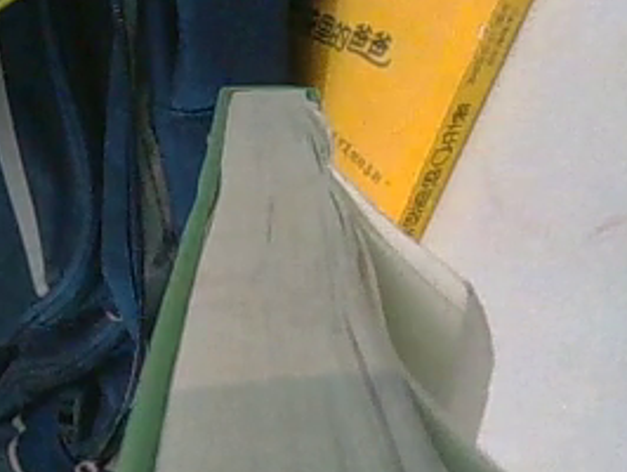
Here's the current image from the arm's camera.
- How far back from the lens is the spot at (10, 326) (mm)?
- About 422 mm from the camera.
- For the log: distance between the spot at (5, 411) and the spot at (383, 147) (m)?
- Roughly 0.295 m.
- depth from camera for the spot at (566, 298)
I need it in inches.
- Estimated at 10.2 in.
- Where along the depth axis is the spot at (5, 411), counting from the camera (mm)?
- About 492 mm from the camera.
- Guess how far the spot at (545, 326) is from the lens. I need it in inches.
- It's roughly 10.4 in from the lens.
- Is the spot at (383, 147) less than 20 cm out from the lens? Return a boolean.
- False
